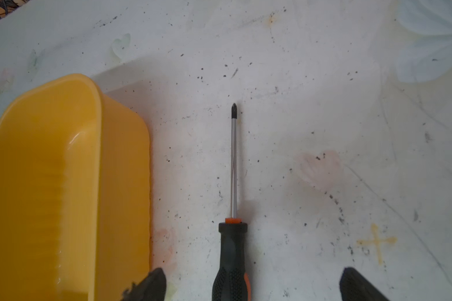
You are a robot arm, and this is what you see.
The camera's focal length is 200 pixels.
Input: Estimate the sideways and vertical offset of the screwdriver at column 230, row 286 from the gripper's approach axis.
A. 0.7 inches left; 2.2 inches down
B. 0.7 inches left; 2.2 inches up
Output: A
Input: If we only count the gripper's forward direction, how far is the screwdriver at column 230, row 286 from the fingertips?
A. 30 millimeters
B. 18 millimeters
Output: A
